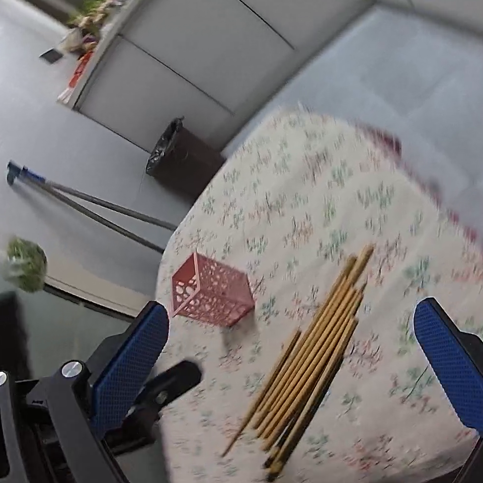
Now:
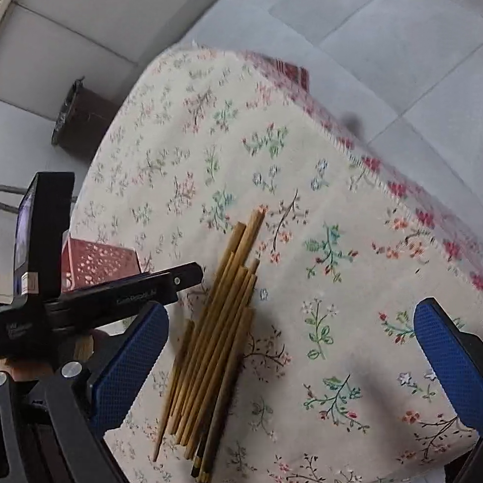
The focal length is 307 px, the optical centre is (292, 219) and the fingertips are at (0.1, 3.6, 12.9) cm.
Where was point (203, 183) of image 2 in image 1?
[321, 224]
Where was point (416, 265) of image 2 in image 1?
[479, 287]
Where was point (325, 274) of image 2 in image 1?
[416, 293]
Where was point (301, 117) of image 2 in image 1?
[404, 180]
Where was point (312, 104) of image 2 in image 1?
[411, 171]
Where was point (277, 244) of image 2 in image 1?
[381, 272]
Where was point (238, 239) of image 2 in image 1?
[350, 268]
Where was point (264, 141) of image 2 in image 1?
[375, 196]
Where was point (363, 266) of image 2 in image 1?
[443, 287]
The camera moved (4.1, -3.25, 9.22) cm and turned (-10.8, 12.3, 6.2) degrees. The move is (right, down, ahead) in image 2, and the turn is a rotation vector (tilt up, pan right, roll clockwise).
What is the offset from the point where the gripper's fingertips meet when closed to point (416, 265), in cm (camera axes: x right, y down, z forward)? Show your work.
Match in image 1: (479, 287)
Lens distortion: too large to triangulate
Depth: about 18.1 cm
Right of the camera: about 7.8 cm
Down from the camera: about 2.9 cm
Offset = (right, down, depth) - fingertips = (7.8, 2.9, 18.1) - (0.1, 3.6, 12.9) = (7.7, -0.7, 5.2) cm
Between the fingers? no
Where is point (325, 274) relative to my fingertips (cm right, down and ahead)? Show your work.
Match in image 1: (416, 293)
Lens distortion: too large to triangulate
Depth: about 21.8 cm
Right of the camera = (x - centre x) * depth / focal length = (325 - 292) * 21.8 / 307 = 2.3 cm
Down from the camera = (y - centre y) * depth / focal length = (274 - 219) * 21.8 / 307 = 3.9 cm
Offset = (right, down, depth) - fingertips = (2.3, 3.9, 21.8) - (0.1, 3.6, 12.9) = (2.2, 0.3, 8.9) cm
Between the fingers? no
